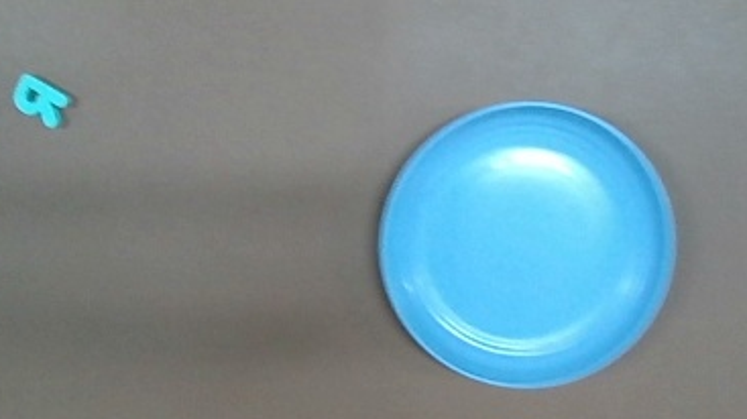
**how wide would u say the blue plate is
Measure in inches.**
7.8 in.

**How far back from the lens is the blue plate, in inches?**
21.5 in.

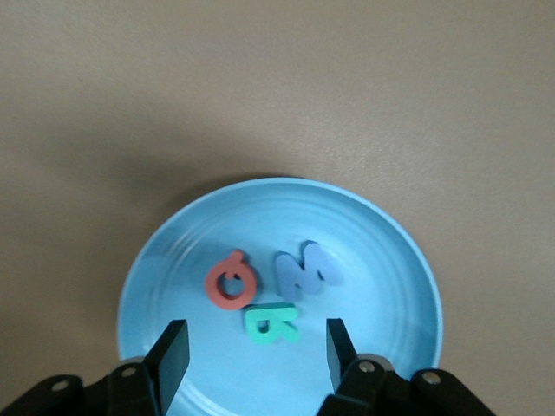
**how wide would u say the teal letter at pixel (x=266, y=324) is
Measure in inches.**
1.1 in.

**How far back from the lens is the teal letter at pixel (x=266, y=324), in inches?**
8.5 in.

